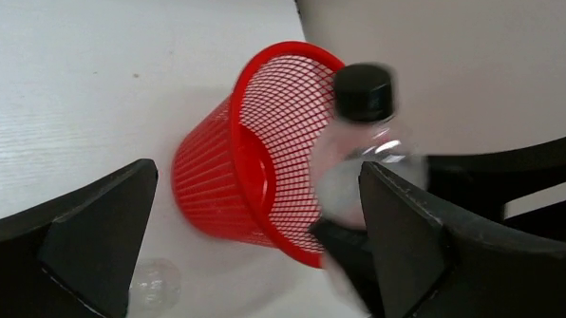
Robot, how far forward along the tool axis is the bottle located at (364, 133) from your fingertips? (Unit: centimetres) 4.1
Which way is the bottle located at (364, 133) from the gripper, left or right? right
